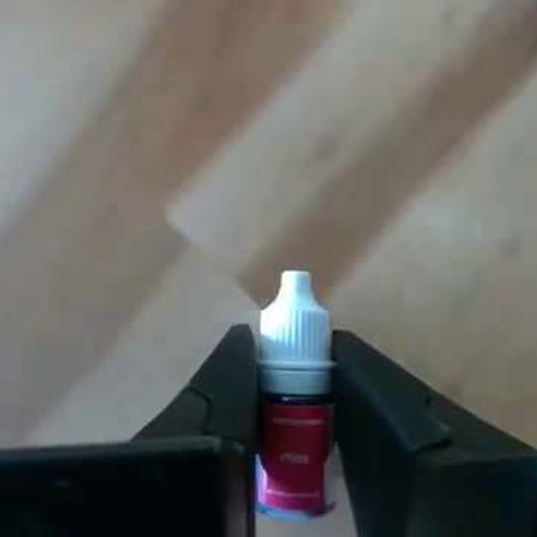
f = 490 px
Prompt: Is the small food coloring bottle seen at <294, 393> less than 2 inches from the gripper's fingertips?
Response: yes

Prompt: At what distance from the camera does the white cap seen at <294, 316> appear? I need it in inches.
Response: 3.7

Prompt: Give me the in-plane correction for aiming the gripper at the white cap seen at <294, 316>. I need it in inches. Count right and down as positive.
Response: (-0.2, -0.6)

